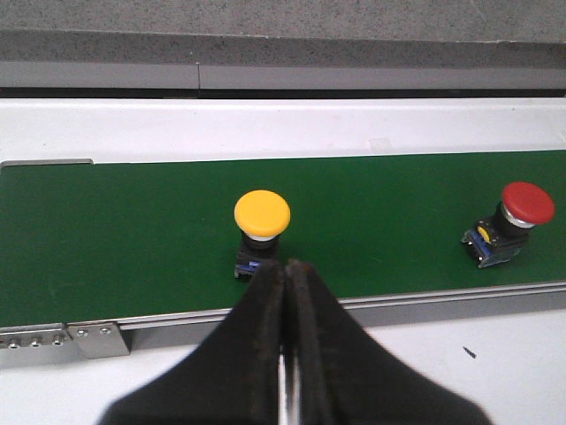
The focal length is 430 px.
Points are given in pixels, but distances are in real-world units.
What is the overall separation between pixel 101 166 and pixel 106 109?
6.55 inches

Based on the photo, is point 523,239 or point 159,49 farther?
point 159,49

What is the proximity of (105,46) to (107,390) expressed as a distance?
0.349 meters

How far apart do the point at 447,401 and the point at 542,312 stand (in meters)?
0.443

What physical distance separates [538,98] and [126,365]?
25.24 inches

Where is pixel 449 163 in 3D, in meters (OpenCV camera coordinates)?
(0.168, -0.030, 0.441)

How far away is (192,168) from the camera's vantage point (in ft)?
1.316

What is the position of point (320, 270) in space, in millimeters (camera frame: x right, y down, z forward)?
(30, 63, 352)

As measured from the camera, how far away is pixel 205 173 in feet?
1.311

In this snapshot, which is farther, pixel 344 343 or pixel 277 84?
pixel 277 84

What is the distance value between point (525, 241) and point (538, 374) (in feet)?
0.446

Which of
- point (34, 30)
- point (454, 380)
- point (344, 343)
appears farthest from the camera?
point (34, 30)

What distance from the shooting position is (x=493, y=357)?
1.298 ft

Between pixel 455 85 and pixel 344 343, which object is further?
pixel 455 85

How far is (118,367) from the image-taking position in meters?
0.356

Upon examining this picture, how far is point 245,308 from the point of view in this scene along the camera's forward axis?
3.53 inches

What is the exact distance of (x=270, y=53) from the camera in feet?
1.686

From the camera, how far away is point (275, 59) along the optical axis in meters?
0.522

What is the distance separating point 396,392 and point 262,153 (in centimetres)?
46.1

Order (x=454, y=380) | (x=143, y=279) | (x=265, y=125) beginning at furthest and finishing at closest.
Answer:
(x=265, y=125) > (x=454, y=380) > (x=143, y=279)

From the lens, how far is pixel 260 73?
543 mm

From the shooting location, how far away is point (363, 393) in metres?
0.062

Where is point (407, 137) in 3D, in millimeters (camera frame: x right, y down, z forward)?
(159, -71, 560)
